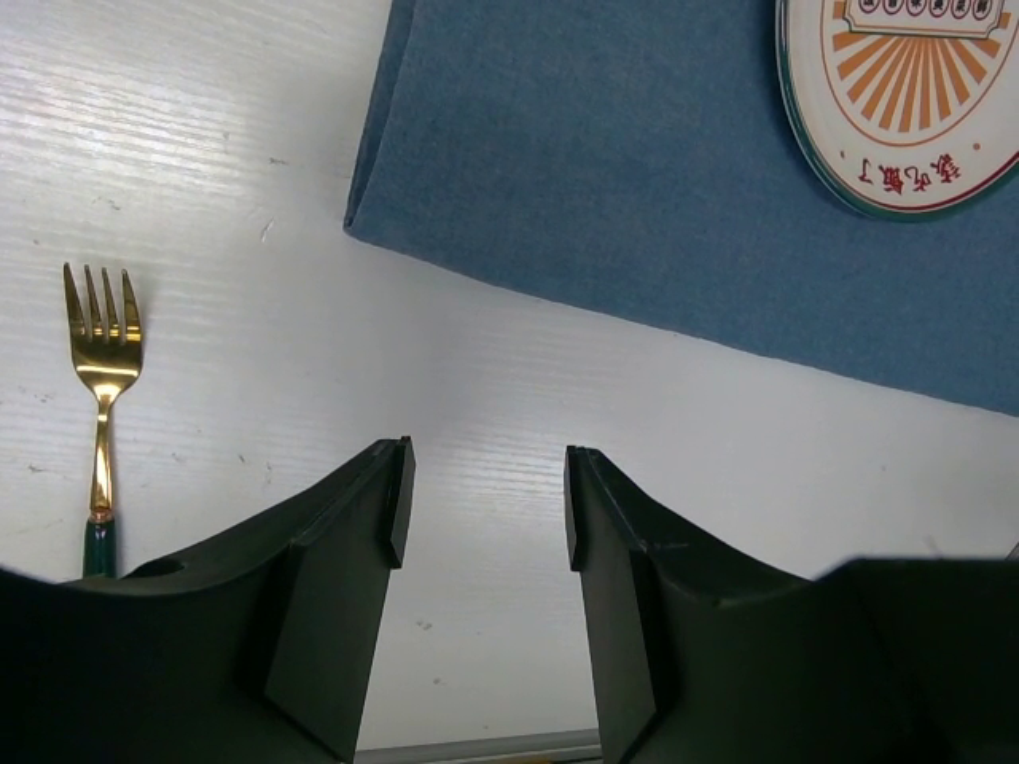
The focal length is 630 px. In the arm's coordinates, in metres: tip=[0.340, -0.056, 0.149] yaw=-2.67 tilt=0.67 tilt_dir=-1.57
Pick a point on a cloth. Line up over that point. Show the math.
Cloth: pixel (593, 155)
Where the gripper would land: (392, 337)
Error right in the image ≈ 0.086 m
Error up in the image ≈ 0.077 m
Image right, in the arm's axes = (cos(yaw), sin(yaw)) = (cos(-2.67), sin(-2.67)) = (-0.891, -0.454)
Image up, in the arm's axes = (-sin(yaw), cos(yaw)) = (0.454, -0.891)
Move = error right * image right + error up * image up = 0.086 * (-0.891, -0.454) + 0.077 * (0.454, -0.891) = (-0.042, -0.108) m
Goal = tip + move = (0.340, -0.056) + (-0.042, -0.108) = (0.298, -0.164) m
Length of the move = sqrt((-0.042)^2 + (-0.108)^2) = 0.116 m
Already lined up (within 0.02 m)? 0.116 >= 0.02, so no
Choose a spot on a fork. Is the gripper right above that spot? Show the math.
Fork: pixel (104, 350)
Where the gripper would land: (392, 337)
Error right in the image ≈ -0.110 m
Error up in the image ≈ 0.004 m
Image right, in the arm's axes = (cos(yaw), sin(yaw)) = (cos(-2.67), sin(-2.67)) = (-0.891, -0.454)
Image up, in the arm's axes = (-sin(yaw), cos(yaw)) = (0.454, -0.891)
Move = error right * image right + error up * image up = -0.110 * (-0.891, -0.454) + 0.004 * (0.454, -0.891) = (0.100, 0.046) m
Goal = tip + move = (0.340, -0.056) + (0.100, 0.046) = (0.440, -0.010) m
Length of the move = sqrt(0.100^2 + 0.046^2) = 0.110 m
Lined up (within 0.02 m)? 0.110 >= 0.02, so no
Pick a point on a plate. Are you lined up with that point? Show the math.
Plate: pixel (900, 88)
Where the gripper would land: (392, 337)
Error right in the image ≈ 0.253 m
Error up in the image ≈ 0.113 m
Image right, in the arm's axes = (cos(yaw), sin(yaw)) = (cos(-2.67), sin(-2.67)) = (-0.891, -0.454)
Image up, in the arm's axes = (-sin(yaw), cos(yaw)) = (0.454, -0.891)
Move = error right * image right + error up * image up = 0.253 * (-0.891, -0.454) + 0.113 * (0.454, -0.891) = (-0.174, -0.216) m
Goal = tip + move = (0.340, -0.056) + (-0.174, -0.216) = (0.166, -0.272) m
Length of the move = sqrt((-0.174)^2 + (-0.216)^2) = 0.277 m
Lined up (within 0.02 m)? 0.277 >= 0.02, so no
